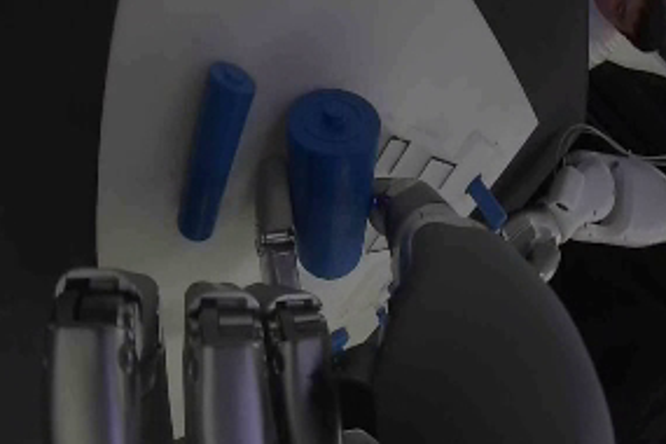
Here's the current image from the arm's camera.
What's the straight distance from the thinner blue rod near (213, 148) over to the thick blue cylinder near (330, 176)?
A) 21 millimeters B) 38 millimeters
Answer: B
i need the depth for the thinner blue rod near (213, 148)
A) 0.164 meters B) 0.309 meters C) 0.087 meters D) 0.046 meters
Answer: C
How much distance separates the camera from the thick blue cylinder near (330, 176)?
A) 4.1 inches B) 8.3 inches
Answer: A
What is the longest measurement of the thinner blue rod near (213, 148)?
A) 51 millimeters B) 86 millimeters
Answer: A
